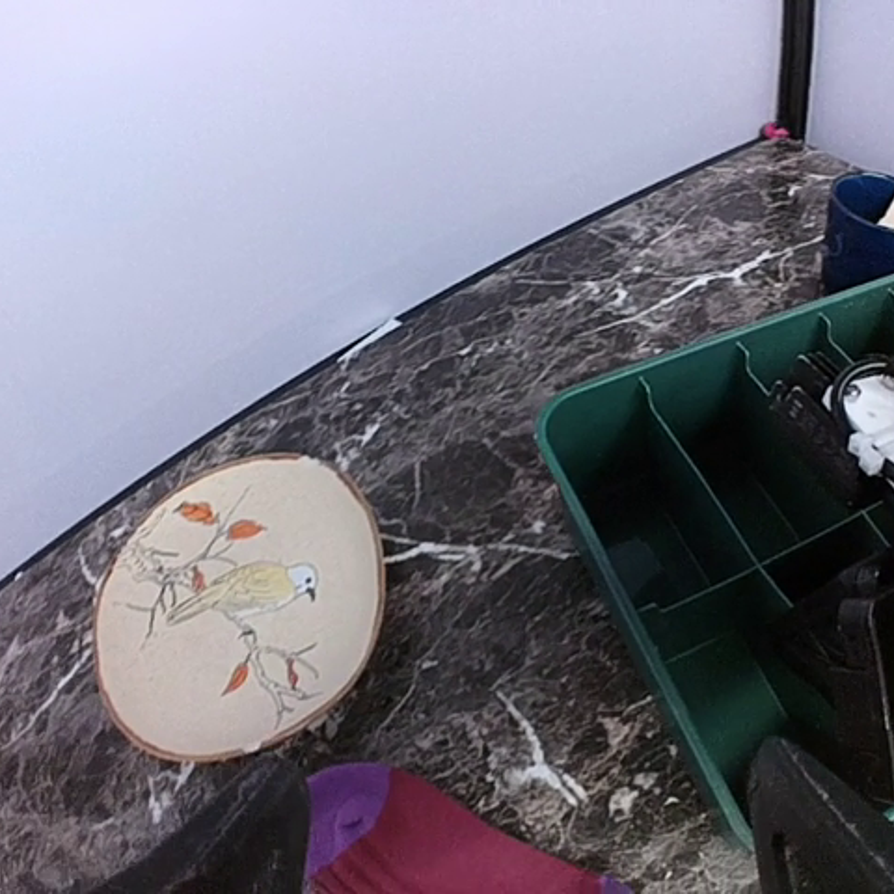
**Question:** Which way in the image should the gripper move, vertically, to close in on the argyle sock? Reply with up or down.
**Answer:** Down.

**Question:** Toward the round wooden coaster at (x=239, y=619): must the green divided tray at (x=706, y=529) shift left or right in the frame?
**Answer:** Left.

**Question:** which direction does the round wooden coaster at (x=239, y=619) need to be dragged to reach the blue cup, right or left?
**Answer:** Right.

**Question:** In image coordinates, must the argyle sock move up or down to reach the round wooden coaster at (x=239, y=619)?
**Answer:** Up.

**Question:** quick one: in the image, would the argyle sock go down or up to get to the blue cup?
**Answer:** Up.

